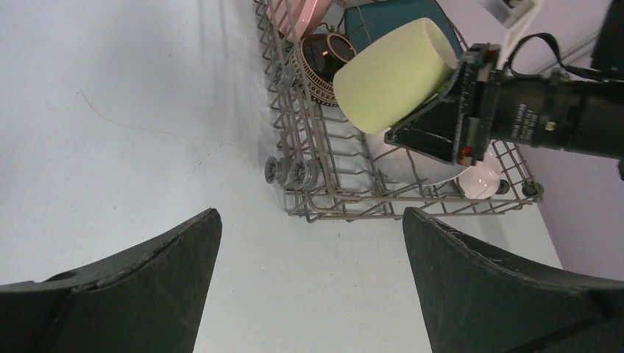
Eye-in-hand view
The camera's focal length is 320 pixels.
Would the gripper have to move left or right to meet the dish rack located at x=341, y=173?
right
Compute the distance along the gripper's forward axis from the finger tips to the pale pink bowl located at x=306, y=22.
roughly 353 millimetres
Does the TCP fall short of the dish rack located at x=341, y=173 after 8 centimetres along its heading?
yes
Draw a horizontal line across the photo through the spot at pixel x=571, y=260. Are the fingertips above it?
yes
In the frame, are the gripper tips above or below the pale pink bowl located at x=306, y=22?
below
